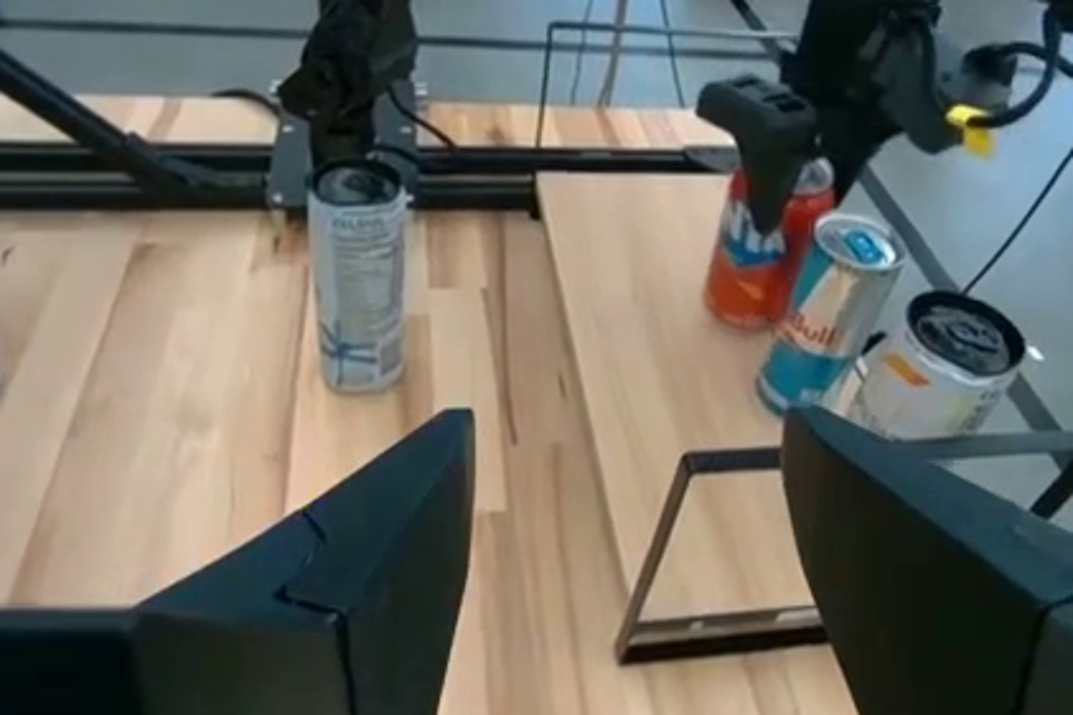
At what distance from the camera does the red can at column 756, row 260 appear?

about 544 millimetres

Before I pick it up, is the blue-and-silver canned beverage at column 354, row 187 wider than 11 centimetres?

no

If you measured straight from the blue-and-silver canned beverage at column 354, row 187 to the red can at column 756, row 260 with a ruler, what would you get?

about 260 millimetres

